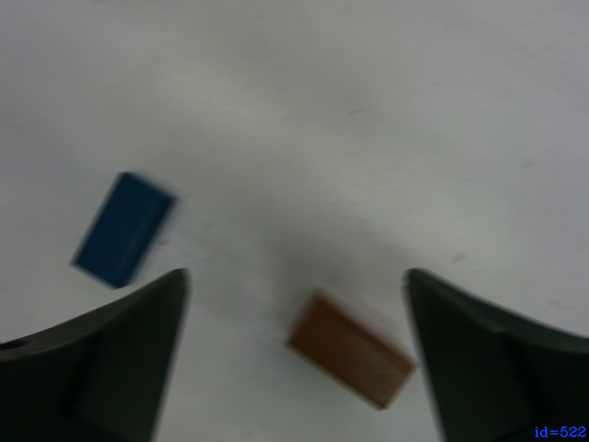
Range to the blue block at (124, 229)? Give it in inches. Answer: The blue block at (124, 229) sits about 7.7 inches away.
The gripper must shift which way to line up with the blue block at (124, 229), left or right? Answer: For the blue block at (124, 229), it's left.
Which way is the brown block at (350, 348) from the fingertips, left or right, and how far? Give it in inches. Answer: Maybe 1.0 inches right.
